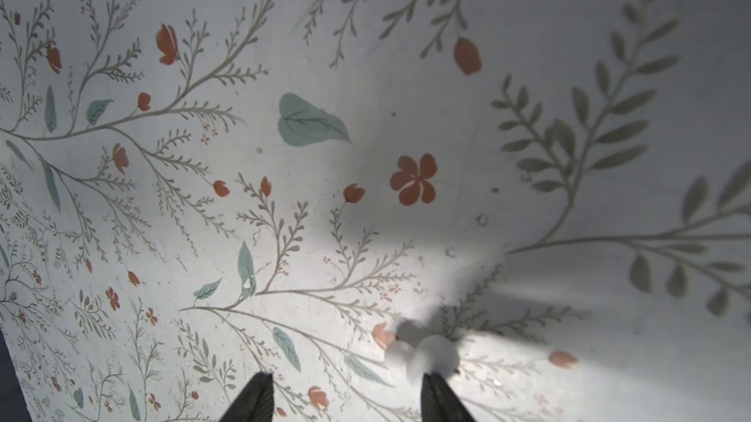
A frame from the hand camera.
- remaining stroke from the fingertips to the flowered table cover at pixel (310, 147): 54 millimeters
- offset from gripper axis to the flowered table cover at pixel (310, 147): 16 millimeters to the left, then 58 millimeters up
